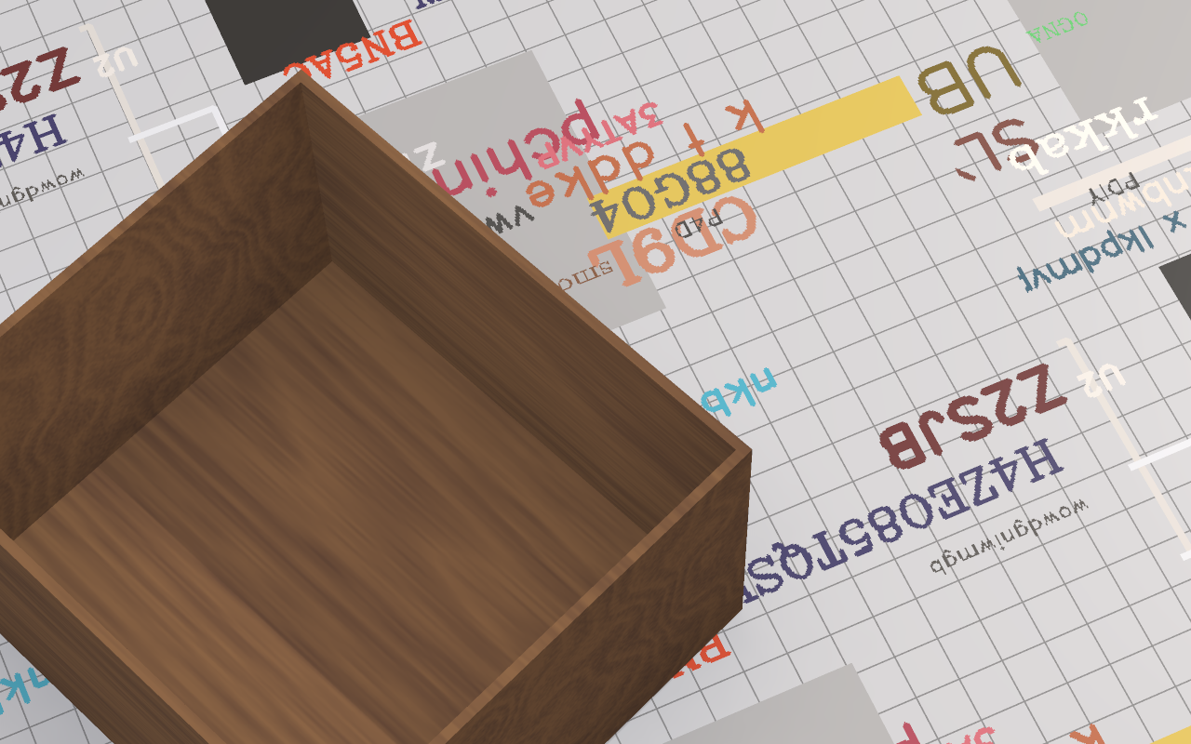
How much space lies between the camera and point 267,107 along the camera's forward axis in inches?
27.96

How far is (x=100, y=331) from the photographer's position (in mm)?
717

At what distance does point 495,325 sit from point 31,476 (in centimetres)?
11.0

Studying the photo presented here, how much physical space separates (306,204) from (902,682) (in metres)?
0.174

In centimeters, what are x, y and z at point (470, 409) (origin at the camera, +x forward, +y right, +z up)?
(76.5, -2.9, -0.9)

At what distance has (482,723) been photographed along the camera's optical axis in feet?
2.138

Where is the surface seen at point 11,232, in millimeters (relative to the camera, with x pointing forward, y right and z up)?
(792, -141, 34)

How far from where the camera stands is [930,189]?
794 mm

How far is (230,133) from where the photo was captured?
0.707m

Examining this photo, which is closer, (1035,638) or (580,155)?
(1035,638)

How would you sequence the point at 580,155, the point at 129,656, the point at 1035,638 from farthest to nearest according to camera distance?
the point at 580,155 → the point at 1035,638 → the point at 129,656

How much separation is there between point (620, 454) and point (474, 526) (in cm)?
4.5

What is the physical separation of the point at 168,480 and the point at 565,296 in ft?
0.403

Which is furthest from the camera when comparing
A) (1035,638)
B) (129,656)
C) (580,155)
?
(580,155)

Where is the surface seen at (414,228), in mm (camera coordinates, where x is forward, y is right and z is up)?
(724, -40, 32)

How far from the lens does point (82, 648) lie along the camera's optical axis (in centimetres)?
67.6

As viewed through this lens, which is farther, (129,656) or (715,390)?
(715,390)

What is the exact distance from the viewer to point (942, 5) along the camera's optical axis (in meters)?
0.818

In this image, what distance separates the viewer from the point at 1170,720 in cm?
73.0

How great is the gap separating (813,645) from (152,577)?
0.496ft

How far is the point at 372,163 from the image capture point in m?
0.715

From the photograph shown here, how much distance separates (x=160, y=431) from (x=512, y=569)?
0.295 ft

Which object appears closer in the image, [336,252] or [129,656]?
[129,656]
